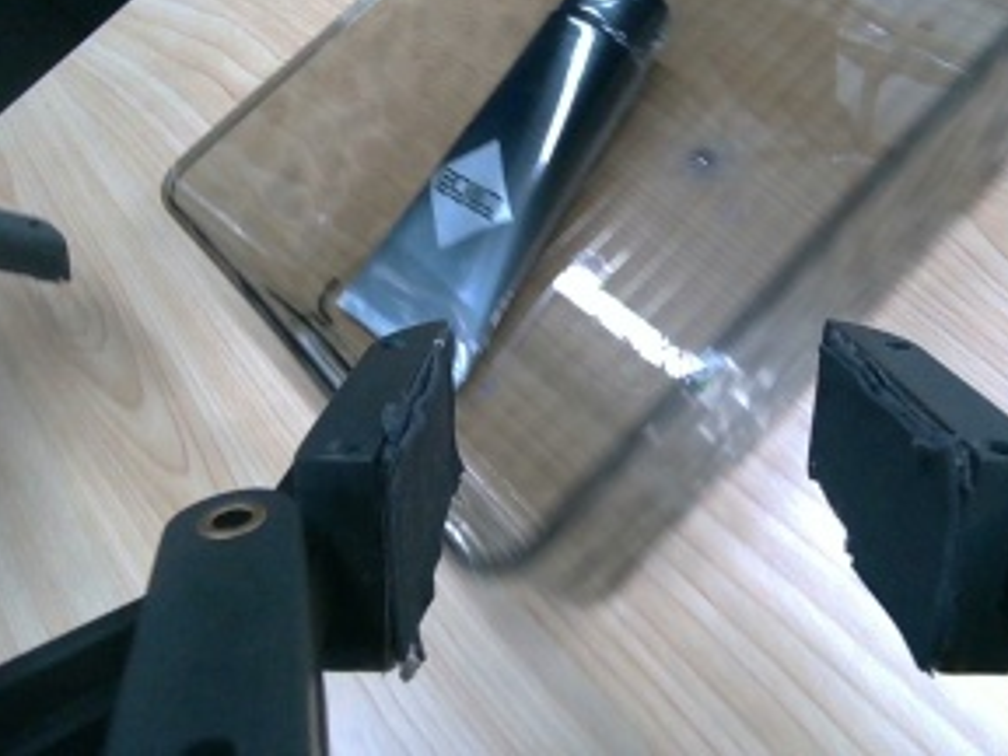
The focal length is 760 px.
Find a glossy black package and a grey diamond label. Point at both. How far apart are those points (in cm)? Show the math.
Glossy black package: pixel (442, 271), depth ≈ 24.7 cm
Grey diamond label: pixel (470, 194), depth ≈ 24.6 cm
Offset in the image plane ≈ 2.6 cm
Depth offset = 24.7 − 24.6 = 0.1 cm
Straight-line distance = √(offset in the image plane² + depth offset²) = √(2.6² + 0.1²) = 2.6 cm
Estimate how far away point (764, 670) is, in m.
0.190
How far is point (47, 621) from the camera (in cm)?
25.6
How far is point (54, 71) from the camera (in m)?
0.392
